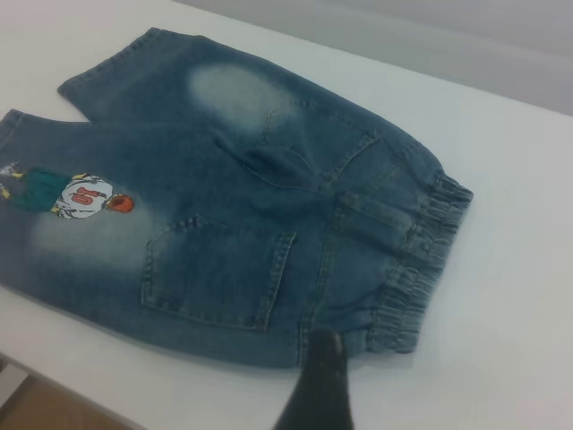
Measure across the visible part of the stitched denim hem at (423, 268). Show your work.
Actual span: about 3.7 cm
Endpoints: (401, 260), (439, 275)
Span in the image = sqrt((439 - 401)^2 + (275 - 260)^2) = 41 px
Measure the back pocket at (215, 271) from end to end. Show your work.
Actual span: about 12.4 cm
Endpoints: (146, 257), (279, 284)
Span in the image = sqrt((279 - 146)^2 + (284 - 257)^2) = 136 px
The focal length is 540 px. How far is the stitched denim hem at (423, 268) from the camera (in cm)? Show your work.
Depth = focal length * actual span / span in the image = 540 * 3.7 / 41 = 48.7 cm
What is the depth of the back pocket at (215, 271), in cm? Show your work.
Depth = focal length * actual span / span in the image = 540 * 12.4 / 136 = 49.2 cm
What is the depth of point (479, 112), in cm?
70.9
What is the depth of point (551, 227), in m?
0.582
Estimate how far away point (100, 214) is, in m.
0.533
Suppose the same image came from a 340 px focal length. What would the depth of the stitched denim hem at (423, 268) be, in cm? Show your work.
Depth = focal length * actual span / span in the image = 340 * 3.7 / 41 = 30.7 cm
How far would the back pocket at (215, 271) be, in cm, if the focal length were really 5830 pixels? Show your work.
Depth = focal length * actual span / span in the image = 5830 * 12.4 / 136 = 531.6 cm
